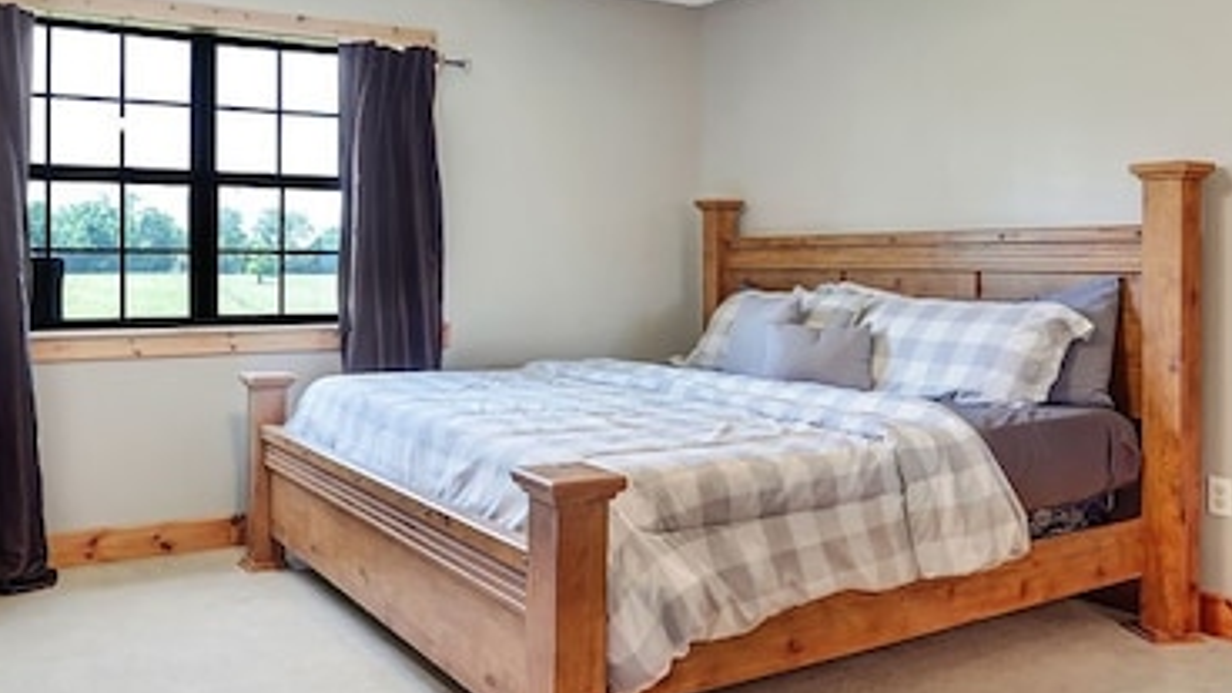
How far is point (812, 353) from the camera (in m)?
3.730
